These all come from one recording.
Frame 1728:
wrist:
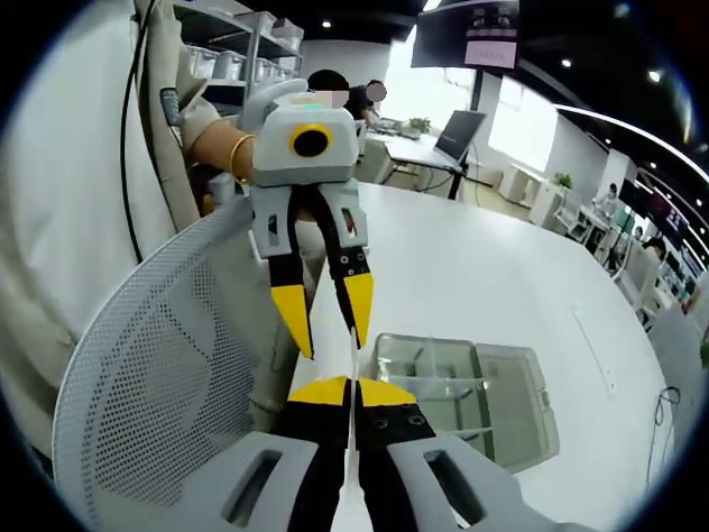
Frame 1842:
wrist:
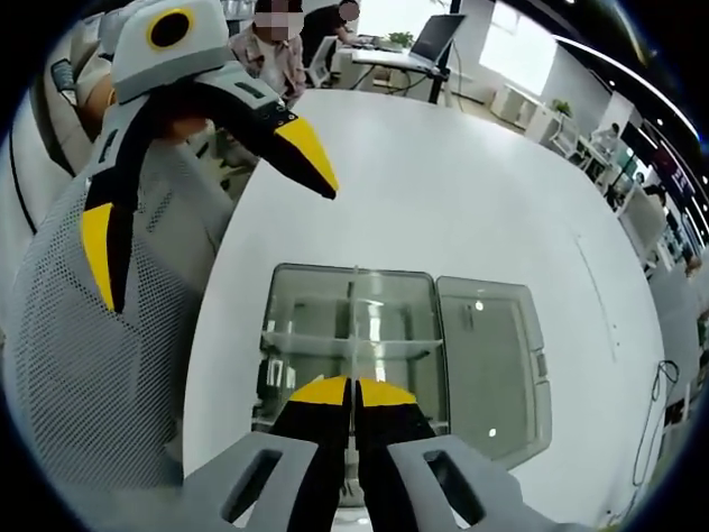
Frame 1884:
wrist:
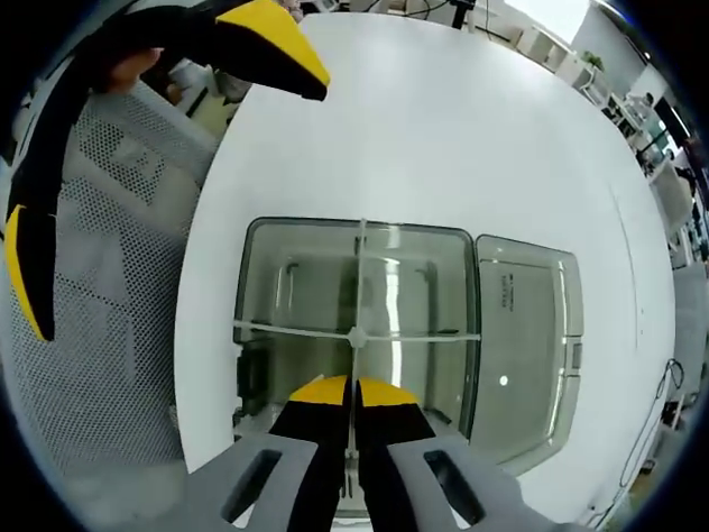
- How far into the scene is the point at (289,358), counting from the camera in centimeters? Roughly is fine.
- 13 cm
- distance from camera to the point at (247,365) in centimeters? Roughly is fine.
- 10 cm
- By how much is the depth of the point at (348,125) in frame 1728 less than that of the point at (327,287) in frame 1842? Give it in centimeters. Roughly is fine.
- 5 cm
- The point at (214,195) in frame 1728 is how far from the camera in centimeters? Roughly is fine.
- 170 cm
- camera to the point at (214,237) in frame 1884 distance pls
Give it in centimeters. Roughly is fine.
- 16 cm
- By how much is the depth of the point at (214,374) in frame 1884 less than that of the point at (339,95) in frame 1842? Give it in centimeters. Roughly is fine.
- 37 cm
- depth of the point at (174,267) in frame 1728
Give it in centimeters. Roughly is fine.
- 16 cm
